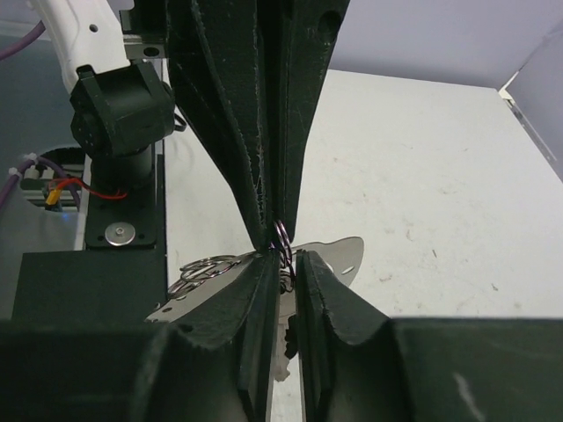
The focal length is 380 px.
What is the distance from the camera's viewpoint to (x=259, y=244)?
140 mm

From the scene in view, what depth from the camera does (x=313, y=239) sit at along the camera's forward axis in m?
0.48

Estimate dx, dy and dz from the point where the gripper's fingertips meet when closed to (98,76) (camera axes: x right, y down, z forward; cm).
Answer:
(-16.1, -13.4, 18.5)

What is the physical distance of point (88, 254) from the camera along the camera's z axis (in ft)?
1.29

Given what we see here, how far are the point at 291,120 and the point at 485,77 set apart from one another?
2.859ft

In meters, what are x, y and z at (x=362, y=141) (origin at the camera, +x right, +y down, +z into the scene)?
(0.132, -0.113, 0.614)

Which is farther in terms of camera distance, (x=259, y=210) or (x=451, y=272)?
(x=451, y=272)

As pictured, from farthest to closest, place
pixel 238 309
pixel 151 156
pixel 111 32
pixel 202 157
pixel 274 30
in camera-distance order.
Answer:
pixel 202 157, pixel 151 156, pixel 111 32, pixel 274 30, pixel 238 309

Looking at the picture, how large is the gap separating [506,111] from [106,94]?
785mm

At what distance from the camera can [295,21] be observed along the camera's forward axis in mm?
110

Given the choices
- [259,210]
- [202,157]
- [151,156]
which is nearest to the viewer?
[259,210]

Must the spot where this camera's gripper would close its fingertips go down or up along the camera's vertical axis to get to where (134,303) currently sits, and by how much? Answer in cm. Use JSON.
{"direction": "down", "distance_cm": 7.3}

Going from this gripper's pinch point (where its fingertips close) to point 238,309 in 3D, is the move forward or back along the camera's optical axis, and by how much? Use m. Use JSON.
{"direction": "back", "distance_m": 0.063}

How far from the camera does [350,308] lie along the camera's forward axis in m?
0.09

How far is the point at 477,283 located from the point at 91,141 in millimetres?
489

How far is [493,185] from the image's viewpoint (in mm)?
633

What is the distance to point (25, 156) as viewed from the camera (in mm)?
442

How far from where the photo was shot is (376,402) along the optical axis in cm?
3.9

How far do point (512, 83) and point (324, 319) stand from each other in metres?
0.97

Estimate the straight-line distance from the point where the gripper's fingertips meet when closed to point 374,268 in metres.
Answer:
0.35

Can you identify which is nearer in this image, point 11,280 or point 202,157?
point 11,280

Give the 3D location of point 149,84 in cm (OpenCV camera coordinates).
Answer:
(-12.1, -11.6, 35.4)

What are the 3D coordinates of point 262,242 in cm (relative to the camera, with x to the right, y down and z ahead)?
(-0.7, 1.1, 13.9)

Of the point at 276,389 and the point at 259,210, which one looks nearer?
the point at 259,210

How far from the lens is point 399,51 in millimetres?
730

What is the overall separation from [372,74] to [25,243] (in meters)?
0.66

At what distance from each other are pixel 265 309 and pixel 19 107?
0.52 meters
